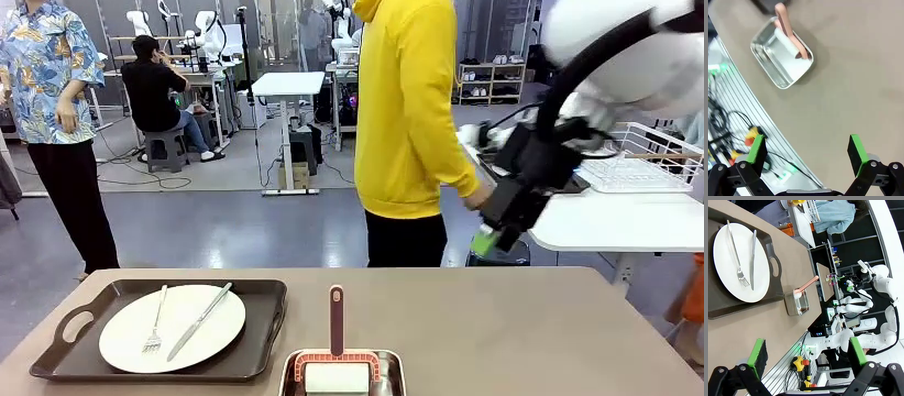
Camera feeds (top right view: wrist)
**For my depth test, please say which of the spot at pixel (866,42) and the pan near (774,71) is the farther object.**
pan near (774,71)

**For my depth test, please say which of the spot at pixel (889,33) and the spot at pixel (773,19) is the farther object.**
spot at pixel (773,19)

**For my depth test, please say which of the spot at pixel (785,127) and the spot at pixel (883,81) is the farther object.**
spot at pixel (785,127)

